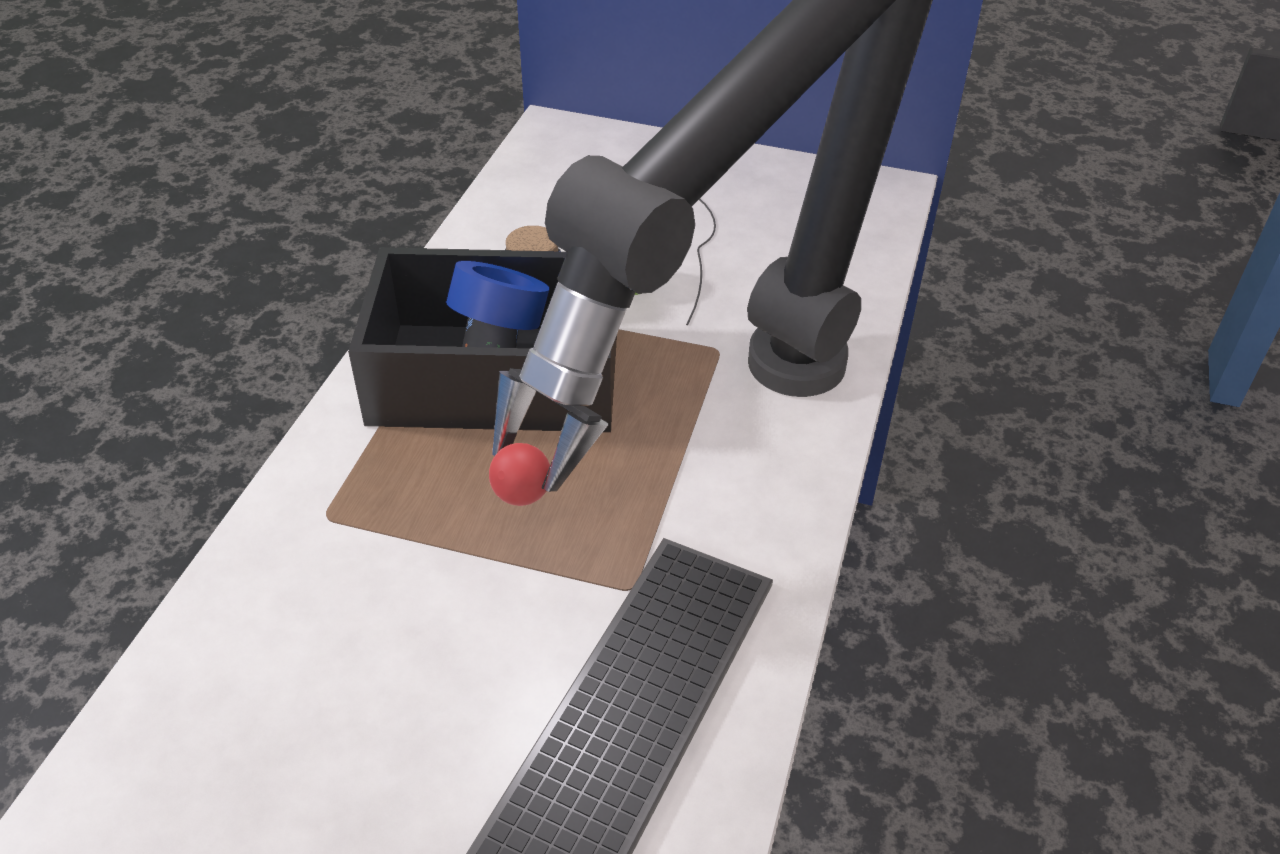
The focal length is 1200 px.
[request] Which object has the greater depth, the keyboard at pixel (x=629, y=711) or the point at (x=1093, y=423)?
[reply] point at (x=1093, y=423)
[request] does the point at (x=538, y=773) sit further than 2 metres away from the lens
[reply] No
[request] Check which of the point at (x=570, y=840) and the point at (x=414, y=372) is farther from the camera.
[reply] point at (x=414, y=372)
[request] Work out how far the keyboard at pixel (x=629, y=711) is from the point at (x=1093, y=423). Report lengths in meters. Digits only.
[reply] 1.74
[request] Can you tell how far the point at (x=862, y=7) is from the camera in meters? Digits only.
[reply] 1.18
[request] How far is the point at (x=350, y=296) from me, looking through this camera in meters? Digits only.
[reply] 2.86
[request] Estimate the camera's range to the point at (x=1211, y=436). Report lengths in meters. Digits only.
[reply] 2.56
